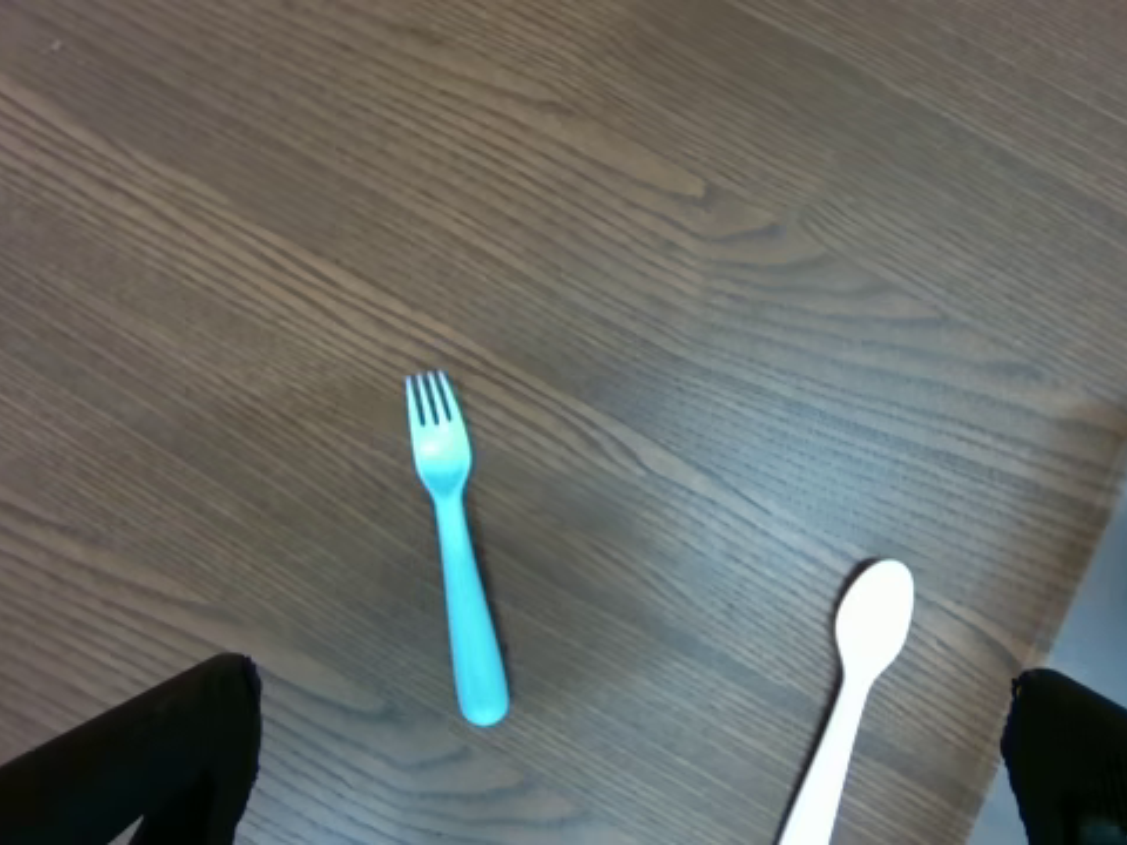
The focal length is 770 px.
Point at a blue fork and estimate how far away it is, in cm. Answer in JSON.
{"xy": [435, 421], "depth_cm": 34.5}
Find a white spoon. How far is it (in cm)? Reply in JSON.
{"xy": [874, 613], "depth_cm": 34.7}
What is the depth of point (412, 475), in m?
0.350
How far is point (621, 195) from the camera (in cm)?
36.5
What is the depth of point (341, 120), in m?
0.362
